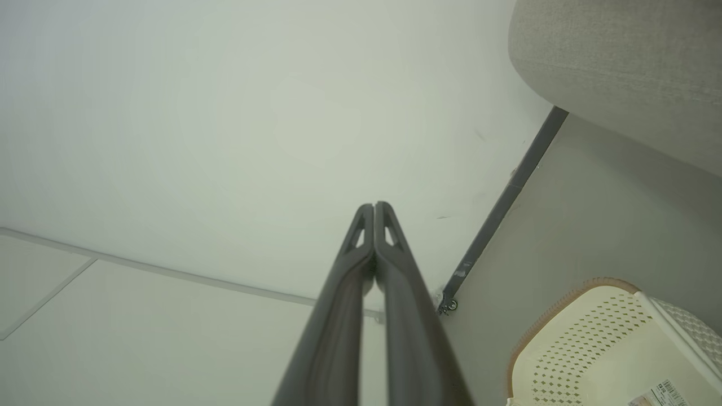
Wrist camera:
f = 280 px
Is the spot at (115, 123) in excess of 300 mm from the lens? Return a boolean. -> true
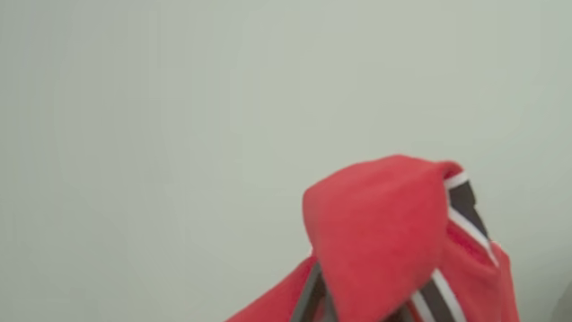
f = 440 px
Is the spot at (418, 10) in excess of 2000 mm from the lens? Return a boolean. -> false
